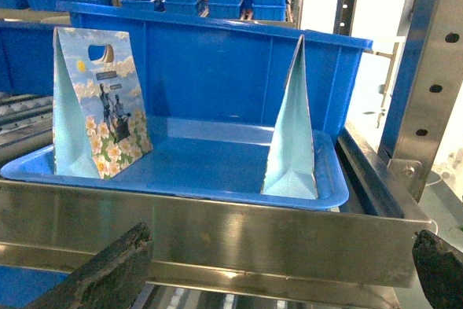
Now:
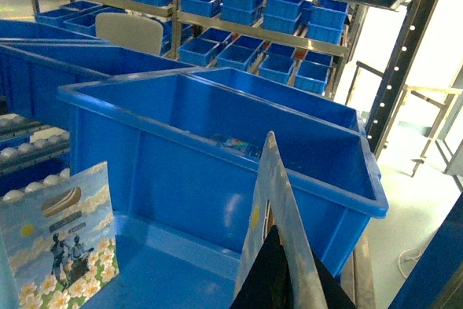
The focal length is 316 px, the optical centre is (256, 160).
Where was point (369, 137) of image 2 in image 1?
hidden
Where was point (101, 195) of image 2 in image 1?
[129, 64]
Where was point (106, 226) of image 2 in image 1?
[137, 96]
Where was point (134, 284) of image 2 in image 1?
[169, 154]
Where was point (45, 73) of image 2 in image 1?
[20, 41]
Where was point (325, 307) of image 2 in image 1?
on the gripper
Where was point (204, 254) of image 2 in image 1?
[224, 130]
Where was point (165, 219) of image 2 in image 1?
[180, 112]
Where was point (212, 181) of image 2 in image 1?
[219, 56]
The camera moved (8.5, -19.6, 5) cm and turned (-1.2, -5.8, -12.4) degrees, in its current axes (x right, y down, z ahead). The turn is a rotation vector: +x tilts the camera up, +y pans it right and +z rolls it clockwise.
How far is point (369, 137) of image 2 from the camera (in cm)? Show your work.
Same point in image 1: hidden, so can't triangulate
Depth by eye ≈ 87.4 cm
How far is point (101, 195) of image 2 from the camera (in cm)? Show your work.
Same point in image 1: (129, 64)
Lens distortion: small
Corrected for the turn = (129, 64) rotated by (1.2, 5.8, 12.4) degrees = (187, 39)
Parallax in y = 39 - 195 = -156 px
Pixels from centre = 39 - 160 = -121 px
Depth = (focal length × move down - pixels from centre × move ahead) / parallax = (316 × (-19.6) - (-121) × 5) / (-156) = (-6193.6 - (-605)) / (-156) = -5588.6 / (-156) = 35.8 cm
